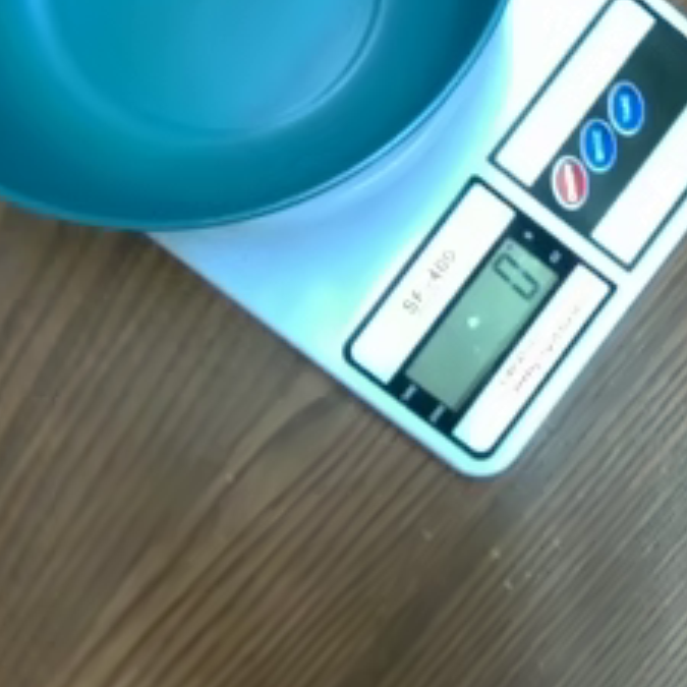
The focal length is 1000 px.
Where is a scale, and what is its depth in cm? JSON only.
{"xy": [450, 279], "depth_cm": 29.8}
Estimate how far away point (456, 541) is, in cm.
31.6
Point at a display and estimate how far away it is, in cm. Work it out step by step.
Location: (511, 288)
Endpoints: (431, 392), (535, 256)
Span in pixels = √((535 - 431)² + (392 - 256)²) = 171 px
Physical span ≈ 5.2 cm
Depth = focal length · physical span / span in pixels = 1000 · 5.2 / 171 = 30.4 cm
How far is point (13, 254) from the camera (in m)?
0.32
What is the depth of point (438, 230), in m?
0.30
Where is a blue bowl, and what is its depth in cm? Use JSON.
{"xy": [157, 4], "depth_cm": 28.1}
